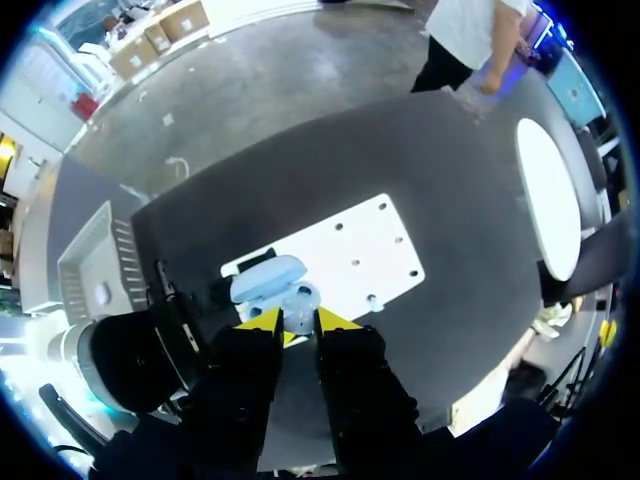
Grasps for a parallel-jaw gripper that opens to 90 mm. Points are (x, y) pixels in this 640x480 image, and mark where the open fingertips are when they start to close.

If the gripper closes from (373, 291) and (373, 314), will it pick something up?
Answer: Yes

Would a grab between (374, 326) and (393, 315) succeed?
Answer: No

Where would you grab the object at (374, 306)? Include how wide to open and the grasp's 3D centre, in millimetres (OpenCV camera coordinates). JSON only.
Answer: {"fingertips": [[363, 307], [383, 298]], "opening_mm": 34, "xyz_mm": [100, 105, 298]}

